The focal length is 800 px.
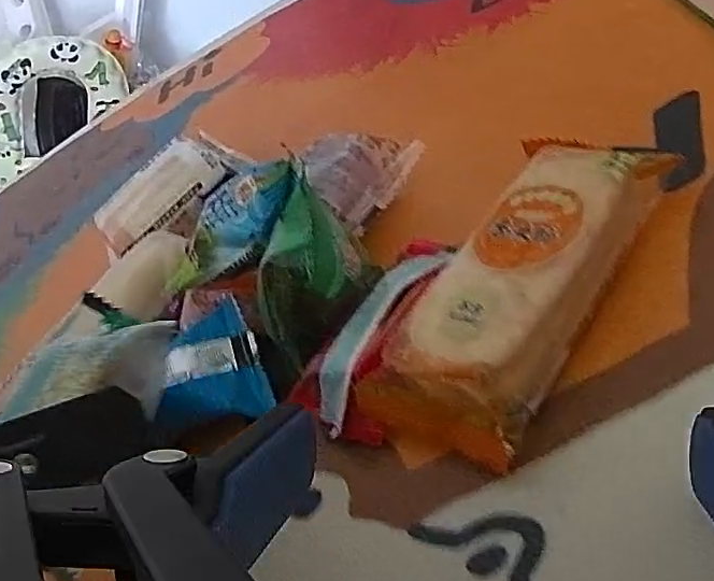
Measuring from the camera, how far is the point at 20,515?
82mm

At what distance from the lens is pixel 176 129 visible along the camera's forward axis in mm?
495

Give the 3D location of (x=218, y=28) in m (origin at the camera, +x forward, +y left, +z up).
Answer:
(1.971, 0.369, 0.657)

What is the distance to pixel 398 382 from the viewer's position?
0.668 ft

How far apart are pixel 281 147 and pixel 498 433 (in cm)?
24.0

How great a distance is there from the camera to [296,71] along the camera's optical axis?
1.496ft

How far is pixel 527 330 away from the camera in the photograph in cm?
19.0

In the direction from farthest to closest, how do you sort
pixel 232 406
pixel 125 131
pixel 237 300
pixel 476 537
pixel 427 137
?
1. pixel 125 131
2. pixel 427 137
3. pixel 237 300
4. pixel 232 406
5. pixel 476 537

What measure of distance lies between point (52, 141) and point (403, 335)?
5.880ft

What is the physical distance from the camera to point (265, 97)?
17.77 inches

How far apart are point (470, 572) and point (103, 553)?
0.345ft

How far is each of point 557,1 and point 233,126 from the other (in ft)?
0.63

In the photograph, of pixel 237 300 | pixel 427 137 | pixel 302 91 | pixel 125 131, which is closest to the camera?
pixel 237 300

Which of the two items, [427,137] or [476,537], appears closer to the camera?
[476,537]

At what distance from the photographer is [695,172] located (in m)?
0.23

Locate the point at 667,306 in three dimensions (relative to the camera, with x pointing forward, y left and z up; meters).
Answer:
(0.198, -0.080, -0.005)

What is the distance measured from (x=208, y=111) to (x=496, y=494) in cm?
36.3

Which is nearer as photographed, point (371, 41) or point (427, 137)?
point (427, 137)

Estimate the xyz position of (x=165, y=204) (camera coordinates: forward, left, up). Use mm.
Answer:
(354, 87, 37)

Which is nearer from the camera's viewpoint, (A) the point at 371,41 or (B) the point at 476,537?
(B) the point at 476,537

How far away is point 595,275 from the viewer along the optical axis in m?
0.20

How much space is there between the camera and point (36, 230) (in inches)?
20.28

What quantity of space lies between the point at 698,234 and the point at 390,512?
0.11 m
